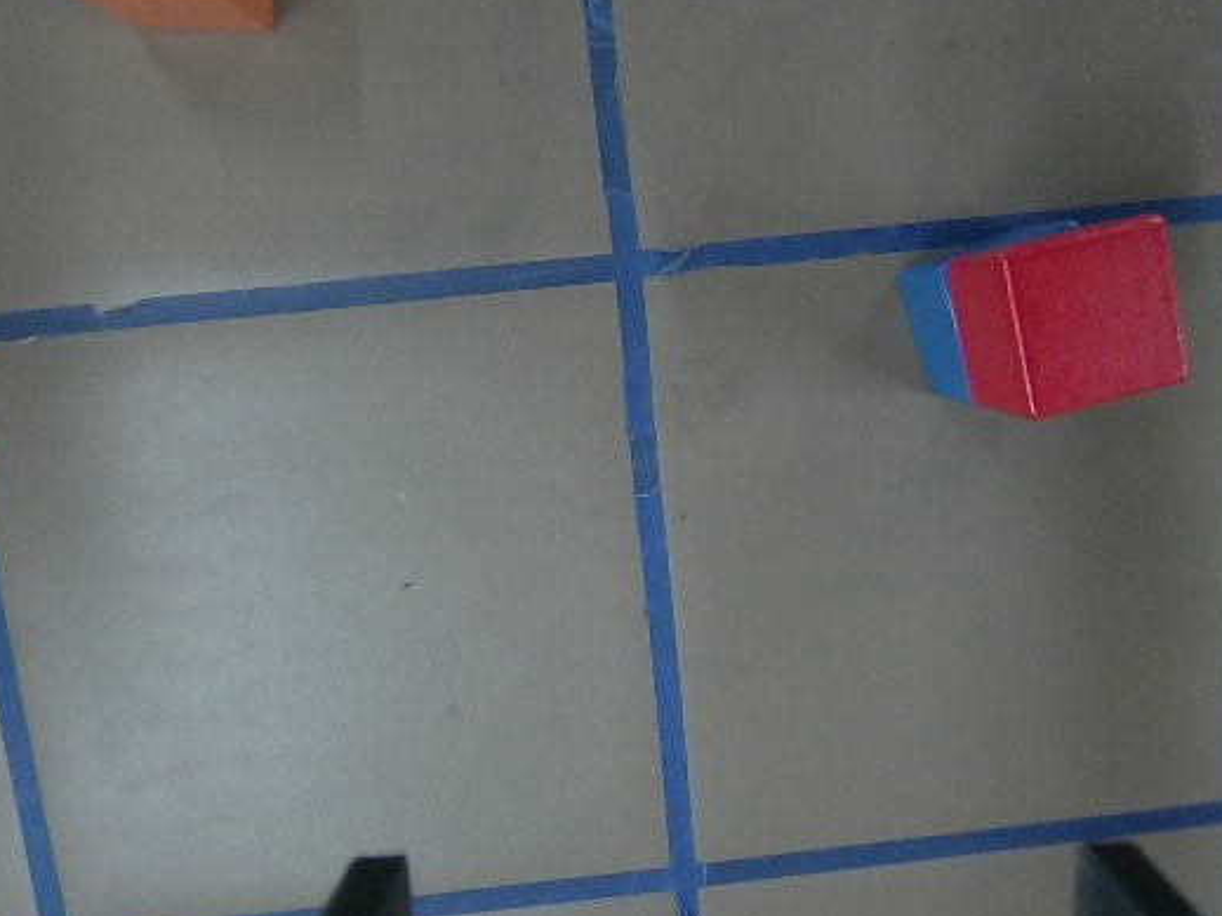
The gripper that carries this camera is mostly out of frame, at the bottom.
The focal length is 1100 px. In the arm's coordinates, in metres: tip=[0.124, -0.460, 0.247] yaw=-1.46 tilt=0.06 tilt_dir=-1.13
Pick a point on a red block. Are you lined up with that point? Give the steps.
Red block: pixel (1070, 323)
Spot straight below the gripper: (653, 569)
Offset right in the picture ~ 0.116 m
Offset up in the picture ~ 0.085 m
Picture right, in the arm's axes = (cos(yaw), sin(yaw)) = (cos(-1.46), sin(-1.46)) = (0.111, -0.994)
Picture up, in the arm's axes = (-sin(yaw), cos(yaw)) = (0.994, 0.111)
Move = offset right * picture right + offset up * picture up = 0.116 * (0.111, -0.994) + 0.085 * (0.994, 0.111) = (0.097, -0.106) m
Goal = tip + move = (0.124, -0.460) + (0.097, -0.106) = (0.221, -0.566) m
Distance to move = sqrt(0.097**2 + (-0.106)**2) = 0.144 m
Lined up (within 0.02 m)? 0.144 >= 0.02, so no
